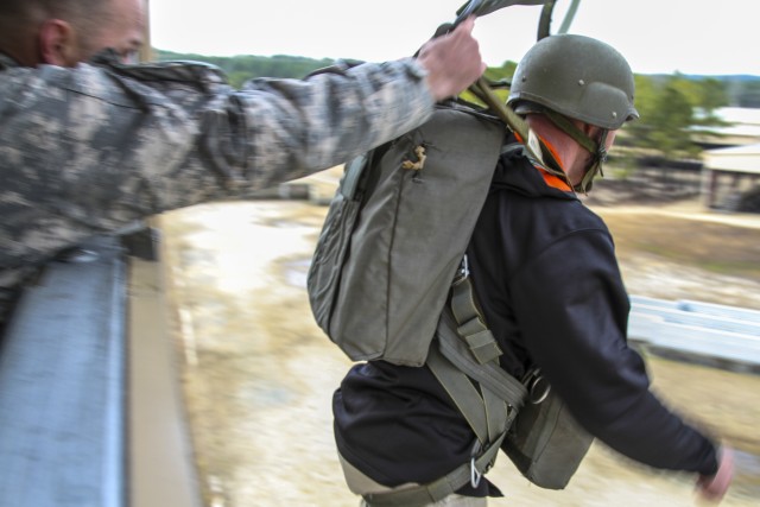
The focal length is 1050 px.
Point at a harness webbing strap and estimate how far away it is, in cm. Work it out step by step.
Pixel: (461, 393)
Opposite edges: (430, 348), (489, 439)
Span in the image = √((489 − 430)² + (439 − 348)²) = 108 px
True span ≈ 22.3 cm
Depth = focal length × true span / span in the image = 1050 × 22.3 / 108 = 216.8 cm
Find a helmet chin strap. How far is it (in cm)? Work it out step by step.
Pixel: (587, 146)
Opposite edges: (550, 109), (602, 177)
Span in the image = √((602 − 550)² + (177 − 109)²) = 86 px
True span ≈ 18.7 cm
Depth = focal length × true span / span in the image = 1050 × 18.7 / 86 = 228.3 cm
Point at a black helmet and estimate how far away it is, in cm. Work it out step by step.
Pixel: (575, 81)
Opposite edges: (517, 68), (633, 94)
Span in the image = √((633 − 517)² + (94 − 68)²) = 119 px
True span ≈ 26.1 cm
Depth = focal length × true span / span in the image = 1050 × 26.1 / 119 = 230.3 cm
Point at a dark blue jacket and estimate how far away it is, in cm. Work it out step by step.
Pixel: (533, 327)
Opposite edges: (352, 462), (619, 280)
Span in the image = √((619 − 352)² + (462 − 280)²) = 323 px
True span ≈ 63.5 cm
Depth = focal length × true span / span in the image = 1050 × 63.5 / 323 = 206.4 cm
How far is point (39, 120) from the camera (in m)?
1.51
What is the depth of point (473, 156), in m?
2.06
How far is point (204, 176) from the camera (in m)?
1.61
